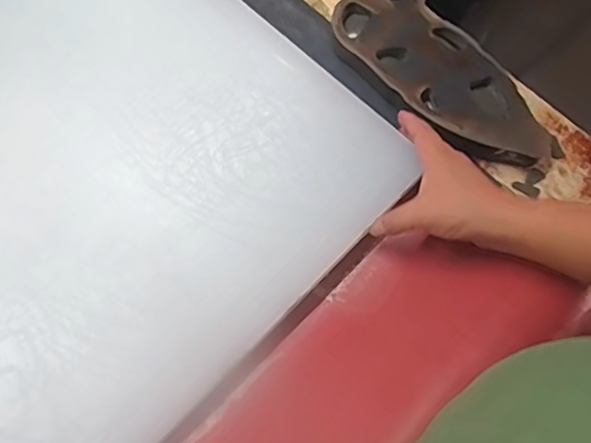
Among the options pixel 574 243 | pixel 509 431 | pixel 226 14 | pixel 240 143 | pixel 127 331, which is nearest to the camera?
pixel 509 431

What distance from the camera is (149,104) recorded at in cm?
51.3

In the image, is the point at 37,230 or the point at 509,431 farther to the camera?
the point at 37,230

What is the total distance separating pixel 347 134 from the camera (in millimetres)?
513

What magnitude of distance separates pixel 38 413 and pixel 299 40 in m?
0.418

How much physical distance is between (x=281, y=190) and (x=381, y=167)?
93 mm

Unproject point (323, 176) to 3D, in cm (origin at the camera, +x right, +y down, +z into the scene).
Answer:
(2.4, -4.0, 49.9)

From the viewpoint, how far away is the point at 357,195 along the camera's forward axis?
1.635 feet

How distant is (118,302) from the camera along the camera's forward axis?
0.447 meters

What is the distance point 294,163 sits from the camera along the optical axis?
19.65 inches

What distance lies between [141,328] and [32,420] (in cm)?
9.9

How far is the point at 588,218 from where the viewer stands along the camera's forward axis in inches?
15.53

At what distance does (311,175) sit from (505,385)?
265mm

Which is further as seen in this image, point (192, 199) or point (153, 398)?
point (192, 199)

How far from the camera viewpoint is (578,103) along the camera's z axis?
72.05 inches

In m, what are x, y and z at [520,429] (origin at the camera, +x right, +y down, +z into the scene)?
(0.101, 0.093, 0.251)

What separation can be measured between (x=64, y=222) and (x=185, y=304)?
0.121 m

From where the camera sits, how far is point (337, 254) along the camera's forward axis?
48.7 centimetres

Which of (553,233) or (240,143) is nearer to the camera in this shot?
(553,233)

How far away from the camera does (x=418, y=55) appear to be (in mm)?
563

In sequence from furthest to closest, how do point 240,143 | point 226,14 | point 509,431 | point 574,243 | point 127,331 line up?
point 226,14 → point 240,143 → point 127,331 → point 574,243 → point 509,431

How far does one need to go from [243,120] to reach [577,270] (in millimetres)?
300

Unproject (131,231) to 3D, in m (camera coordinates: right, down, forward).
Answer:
(-0.136, 0.009, 0.469)
